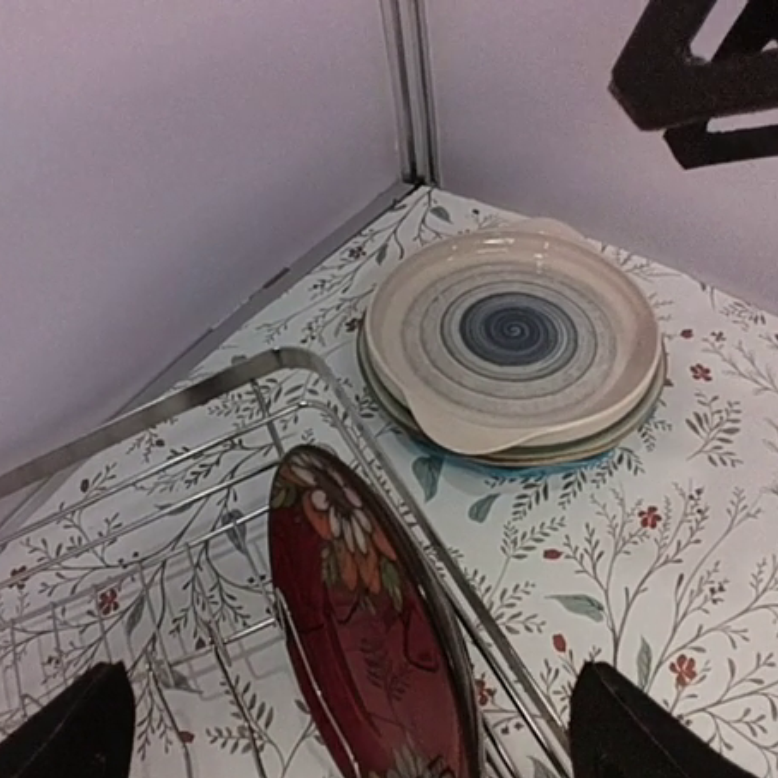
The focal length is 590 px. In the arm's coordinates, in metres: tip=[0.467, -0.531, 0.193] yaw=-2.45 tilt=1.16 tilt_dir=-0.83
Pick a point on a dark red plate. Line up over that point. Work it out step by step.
Dark red plate: at (417, 763)
Spot straight below the gripper: (393, 761)
Offset right in the picture ≈ 0.008 m
Offset up in the picture ≈ -0.003 m
Picture right, in the arm's axes = (cos(yaw), sin(yaw)) = (cos(-2.45), sin(-2.45)) = (-0.770, -0.638)
Picture up, in the arm's axes = (-sin(yaw), cos(yaw)) = (0.638, -0.770)
Move = offset right · picture right + offset up · picture up = 0.008 · (-0.770, -0.638) + (-0.003) · (0.638, -0.770) = (-0.008, -0.003) m
Goal = tip + move = (0.467, -0.531) + (-0.008, -0.003) = (0.459, -0.534) m
Length of the move = √((-0.008)² + (-0.003)²) = 0.009 m
Lined up to begin with (within 0.02 m)? 0.009 < 0.02, so yes
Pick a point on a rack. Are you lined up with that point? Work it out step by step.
Rack: at (139, 566)
Spot straight below the gripper: (393, 761)
Offset right in the picture ≈ -0.152 m
Offset up in the picture ≈ 0.118 m
Picture right, in the arm's axes = (cos(yaw), sin(yaw)) = (cos(-2.45), sin(-2.45)) = (-0.770, -0.638)
Picture up, in the arm's axes = (-sin(yaw), cos(yaw)) = (0.638, -0.770)
Move = offset right · picture right + offset up · picture up = -0.152 · (-0.770, -0.638) + 0.118 · (0.638, -0.770) = (0.192, 0.006) m
Goal = tip + move = (0.467, -0.531) + (0.192, 0.006) = (0.659, -0.525) m
Length of the move = √(0.192² + 0.006²) = 0.192 m
Lined up (within 0.02 m)? 0.192 ≥ 0.02, so no
